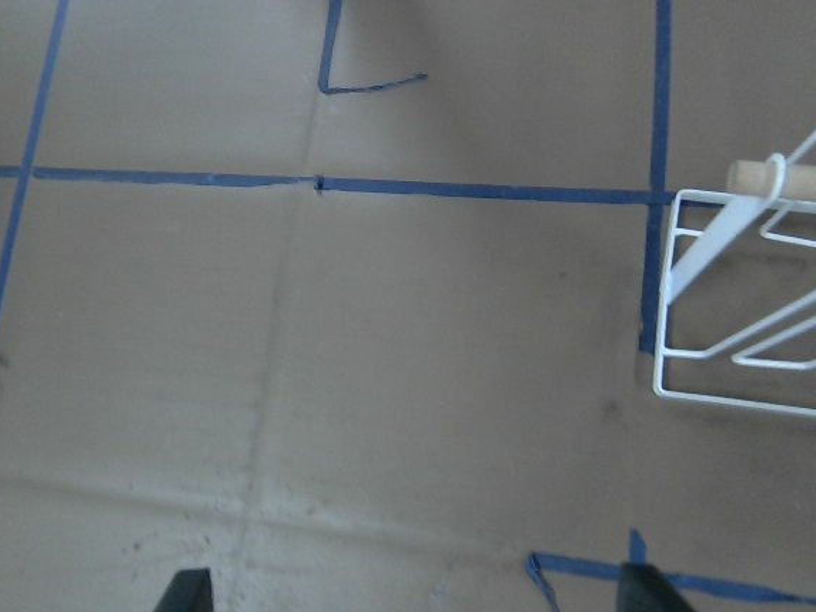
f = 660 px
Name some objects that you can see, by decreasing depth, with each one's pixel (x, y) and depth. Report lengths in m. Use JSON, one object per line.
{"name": "white wire rack", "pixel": [688, 253], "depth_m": 0.364}
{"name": "wooden rolling pin", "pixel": [743, 177], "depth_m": 0.259}

